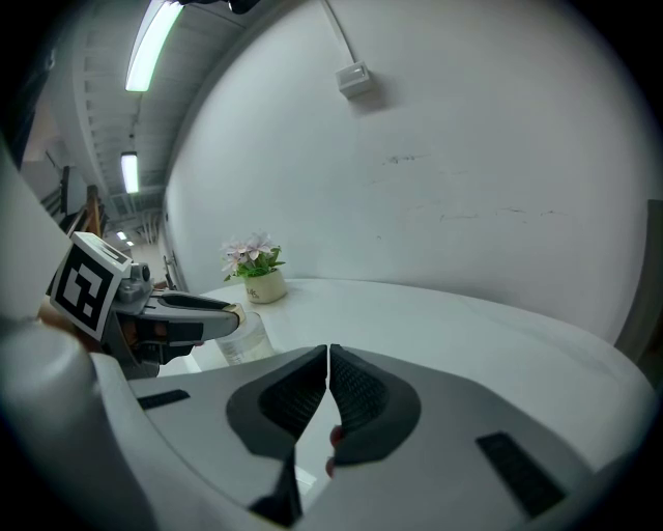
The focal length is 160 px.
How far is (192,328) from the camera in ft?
0.337

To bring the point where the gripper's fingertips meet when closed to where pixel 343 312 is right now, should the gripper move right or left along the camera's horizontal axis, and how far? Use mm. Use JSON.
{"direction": "right", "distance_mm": 30}

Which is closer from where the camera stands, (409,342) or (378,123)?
(409,342)

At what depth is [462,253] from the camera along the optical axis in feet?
0.944

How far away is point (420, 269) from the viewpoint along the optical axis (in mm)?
349

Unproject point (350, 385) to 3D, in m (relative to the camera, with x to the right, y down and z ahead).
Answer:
(0.010, 0.066, 0.075)

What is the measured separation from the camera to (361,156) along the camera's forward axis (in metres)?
0.335

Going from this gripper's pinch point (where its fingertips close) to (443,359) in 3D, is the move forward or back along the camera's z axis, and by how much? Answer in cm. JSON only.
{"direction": "forward", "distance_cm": 5.5}

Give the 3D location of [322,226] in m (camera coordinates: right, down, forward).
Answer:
(-0.028, -0.120, 0.452)

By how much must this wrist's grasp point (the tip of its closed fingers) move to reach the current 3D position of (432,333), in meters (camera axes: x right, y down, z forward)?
(0.162, 0.050, 0.101)

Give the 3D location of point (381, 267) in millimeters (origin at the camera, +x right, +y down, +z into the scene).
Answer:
(130, 0, 398)

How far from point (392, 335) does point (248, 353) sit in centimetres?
20.4

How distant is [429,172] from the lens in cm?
27.5

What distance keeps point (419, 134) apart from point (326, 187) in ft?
0.865

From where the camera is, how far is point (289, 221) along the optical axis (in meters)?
0.510

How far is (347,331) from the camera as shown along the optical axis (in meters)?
0.256

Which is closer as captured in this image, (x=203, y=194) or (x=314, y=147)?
(x=314, y=147)

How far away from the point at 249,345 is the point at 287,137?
57.0 cm

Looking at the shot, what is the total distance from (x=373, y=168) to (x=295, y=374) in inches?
16.08

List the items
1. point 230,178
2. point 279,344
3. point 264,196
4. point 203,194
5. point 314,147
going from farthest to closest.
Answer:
point 203,194 → point 230,178 → point 264,196 → point 314,147 → point 279,344

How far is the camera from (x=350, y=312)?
30.4 centimetres

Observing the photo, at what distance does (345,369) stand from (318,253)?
42.4cm

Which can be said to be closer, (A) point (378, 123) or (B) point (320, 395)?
(B) point (320, 395)

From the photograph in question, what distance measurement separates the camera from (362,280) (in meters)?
0.438

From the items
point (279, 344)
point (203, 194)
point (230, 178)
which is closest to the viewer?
point (279, 344)

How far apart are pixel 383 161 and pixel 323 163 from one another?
0.546ft

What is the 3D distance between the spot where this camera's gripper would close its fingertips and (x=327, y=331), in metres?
0.169
